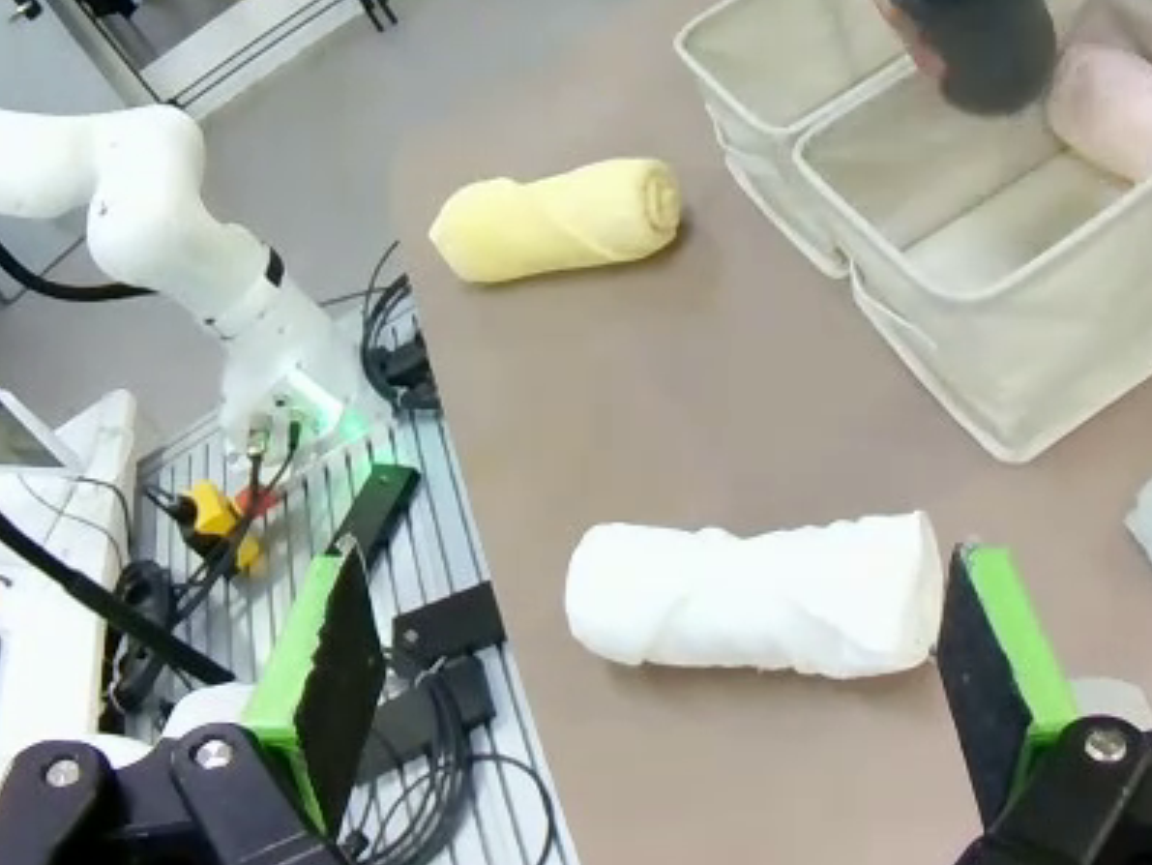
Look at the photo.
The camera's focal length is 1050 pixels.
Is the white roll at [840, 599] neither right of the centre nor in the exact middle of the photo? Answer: no
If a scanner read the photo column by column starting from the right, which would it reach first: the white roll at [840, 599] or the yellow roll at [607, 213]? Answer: the white roll
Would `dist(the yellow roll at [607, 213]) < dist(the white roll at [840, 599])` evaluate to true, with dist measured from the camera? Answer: no
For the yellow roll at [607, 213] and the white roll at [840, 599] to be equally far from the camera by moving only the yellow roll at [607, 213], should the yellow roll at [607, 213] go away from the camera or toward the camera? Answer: toward the camera
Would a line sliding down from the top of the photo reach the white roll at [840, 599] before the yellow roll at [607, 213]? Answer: no
